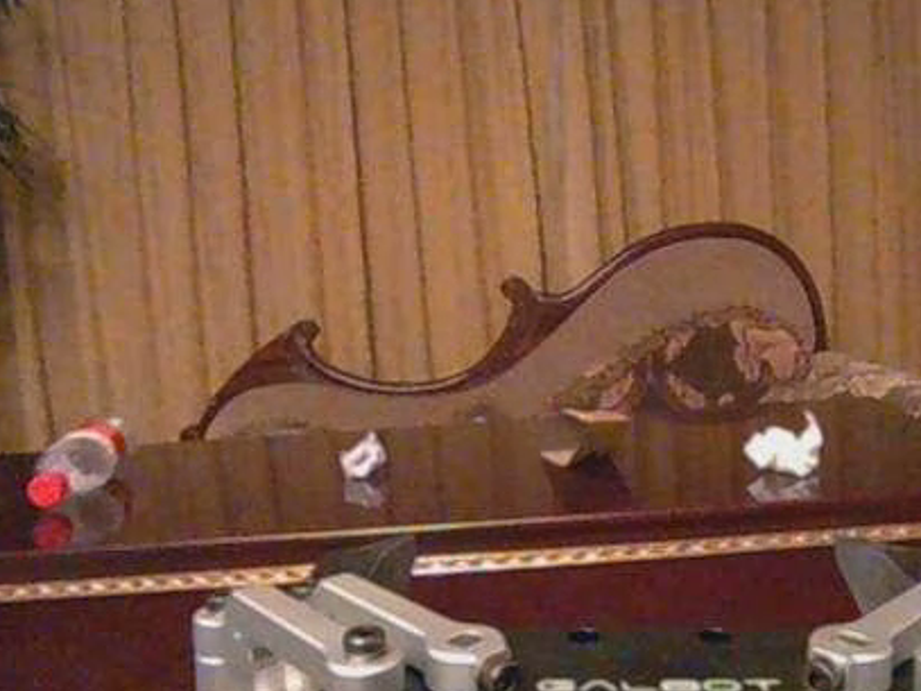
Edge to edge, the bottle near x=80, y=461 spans 6.5 cm.
